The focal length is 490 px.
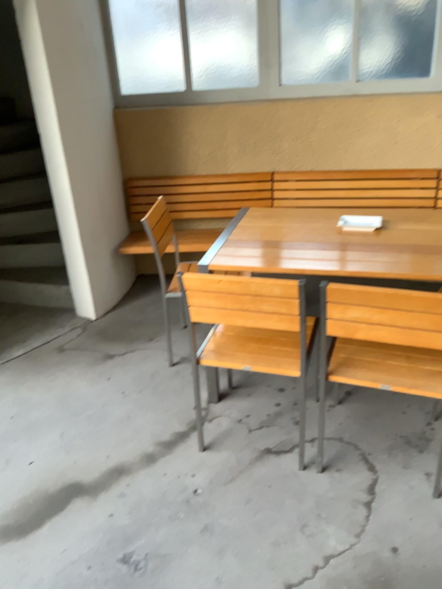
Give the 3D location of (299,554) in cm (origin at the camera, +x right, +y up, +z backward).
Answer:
(27, -89, -165)

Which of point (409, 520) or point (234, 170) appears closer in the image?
point (409, 520)

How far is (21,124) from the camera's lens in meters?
4.31

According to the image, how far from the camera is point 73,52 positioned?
9.39ft

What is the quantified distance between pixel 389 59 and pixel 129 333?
246 centimetres

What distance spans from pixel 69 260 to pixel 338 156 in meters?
1.93

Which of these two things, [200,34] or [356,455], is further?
[200,34]

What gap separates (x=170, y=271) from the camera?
2.67 metres

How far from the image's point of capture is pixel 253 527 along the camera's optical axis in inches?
69.0

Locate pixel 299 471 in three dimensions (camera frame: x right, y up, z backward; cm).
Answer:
(32, -74, -198)

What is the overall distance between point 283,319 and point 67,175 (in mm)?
1804

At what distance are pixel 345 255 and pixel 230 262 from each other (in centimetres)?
50

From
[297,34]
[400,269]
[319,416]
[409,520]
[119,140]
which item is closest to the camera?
[409,520]

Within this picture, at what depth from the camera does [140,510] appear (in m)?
1.85

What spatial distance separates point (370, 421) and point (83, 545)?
4.30 ft

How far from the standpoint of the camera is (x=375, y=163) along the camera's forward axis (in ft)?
10.9

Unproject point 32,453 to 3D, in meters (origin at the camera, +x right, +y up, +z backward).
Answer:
(-0.83, -0.73, -2.17)

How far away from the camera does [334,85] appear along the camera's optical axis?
3.35 m

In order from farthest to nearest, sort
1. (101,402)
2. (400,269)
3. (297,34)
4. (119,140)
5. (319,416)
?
(119,140), (297,34), (101,402), (319,416), (400,269)

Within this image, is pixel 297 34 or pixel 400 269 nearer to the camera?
pixel 400 269

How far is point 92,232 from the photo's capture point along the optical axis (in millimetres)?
3182

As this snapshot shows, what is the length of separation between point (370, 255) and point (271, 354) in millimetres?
628

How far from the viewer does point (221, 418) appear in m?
2.31
